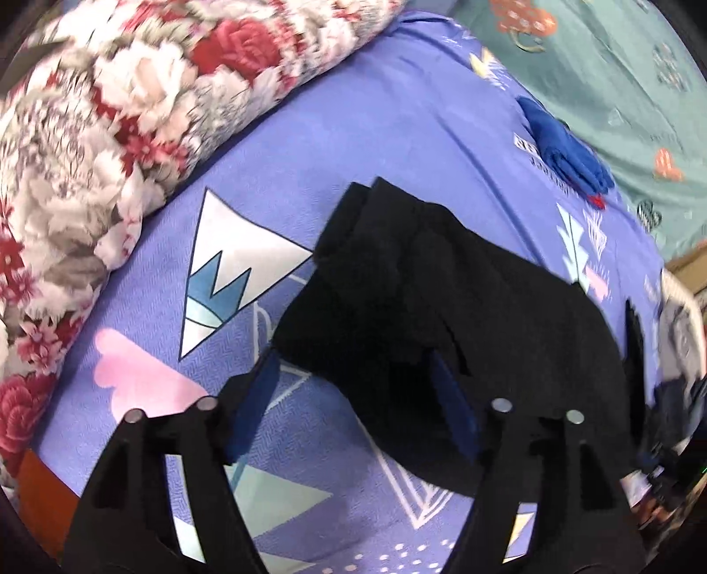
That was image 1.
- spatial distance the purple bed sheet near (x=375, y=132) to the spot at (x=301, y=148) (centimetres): 8.9
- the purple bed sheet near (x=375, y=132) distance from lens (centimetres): 25.2
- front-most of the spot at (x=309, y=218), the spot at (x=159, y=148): spot at (x=159, y=148)
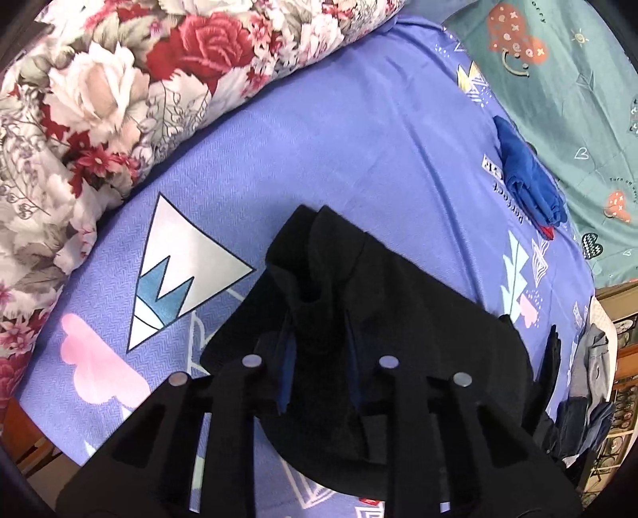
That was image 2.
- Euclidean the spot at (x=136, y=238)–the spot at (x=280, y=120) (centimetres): 16.2
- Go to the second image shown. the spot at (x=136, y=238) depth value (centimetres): 13.8
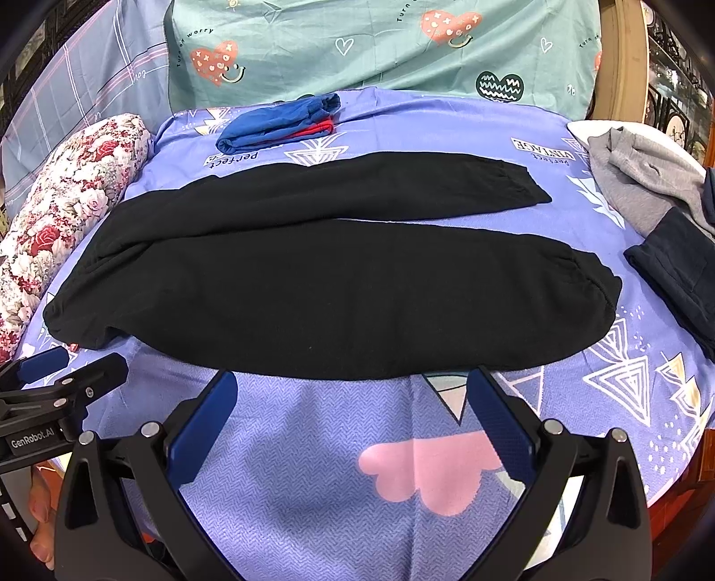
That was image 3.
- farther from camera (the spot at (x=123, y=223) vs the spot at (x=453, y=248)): spot at (x=123, y=223)
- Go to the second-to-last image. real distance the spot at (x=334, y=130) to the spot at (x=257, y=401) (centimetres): 24.4
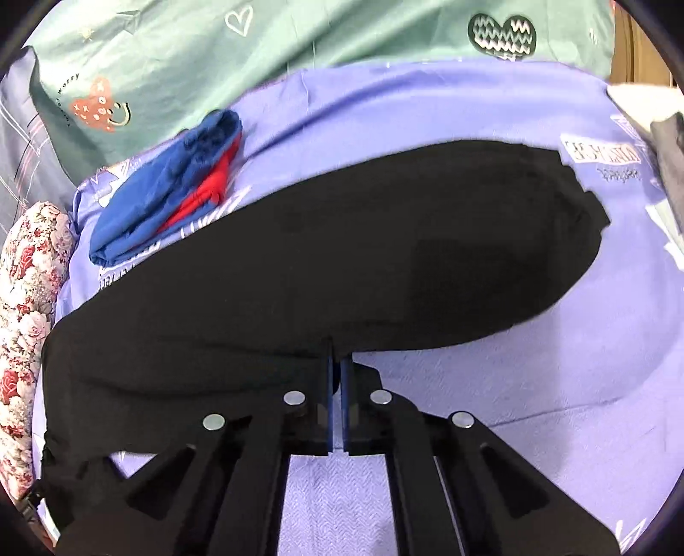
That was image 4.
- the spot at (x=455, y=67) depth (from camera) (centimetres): 24.5
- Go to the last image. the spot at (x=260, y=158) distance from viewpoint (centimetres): 28.3
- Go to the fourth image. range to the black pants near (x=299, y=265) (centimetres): 16.5
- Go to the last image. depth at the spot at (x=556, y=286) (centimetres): 12.9
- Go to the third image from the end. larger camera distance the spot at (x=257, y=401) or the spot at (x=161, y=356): spot at (x=161, y=356)
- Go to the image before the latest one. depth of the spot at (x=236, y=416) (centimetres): 15.6
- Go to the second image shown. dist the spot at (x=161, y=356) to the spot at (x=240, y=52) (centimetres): 21.9
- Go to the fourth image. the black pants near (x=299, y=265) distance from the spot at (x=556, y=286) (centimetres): 17.2
